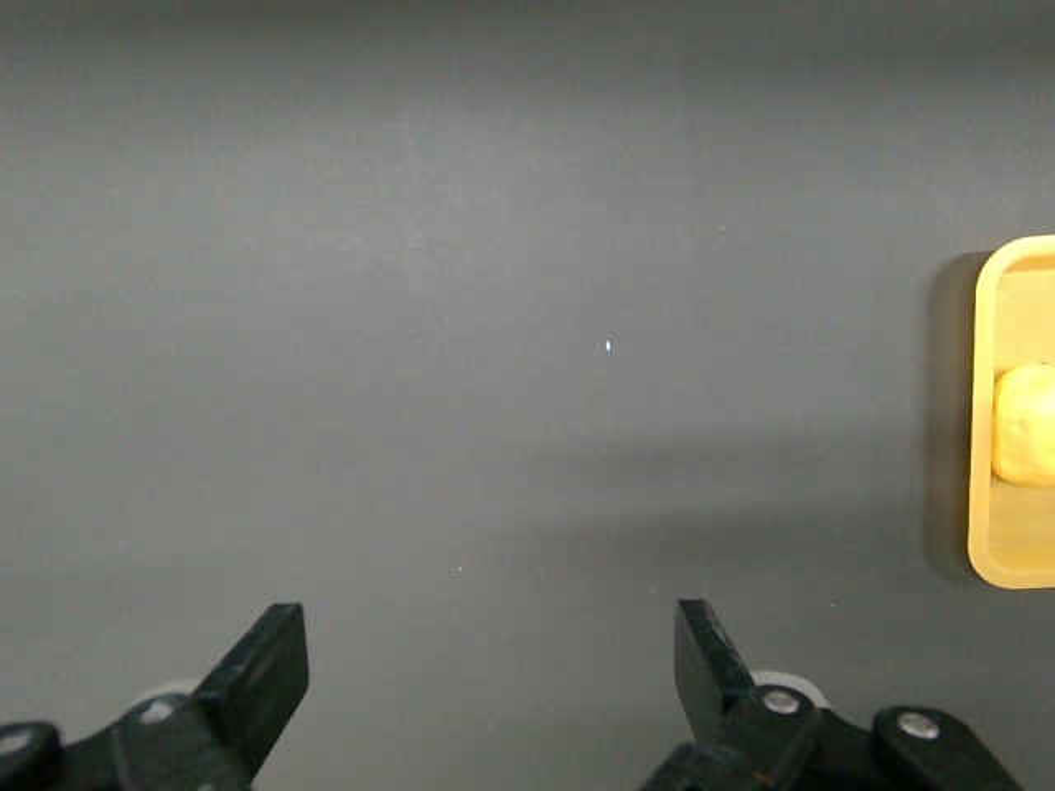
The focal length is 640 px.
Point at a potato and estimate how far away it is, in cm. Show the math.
Location: (1031, 422)
Opposite edges: (1023, 366), (1023, 483)
Apparent size = 483 - 366 = 117 px
True size ≈ 8.7 cm
Depth = focal length * true size / apparent size = 640 * 8.7 / 117 = 47.6 cm
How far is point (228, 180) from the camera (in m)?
0.49
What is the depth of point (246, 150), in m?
0.49
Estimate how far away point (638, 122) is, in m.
0.47
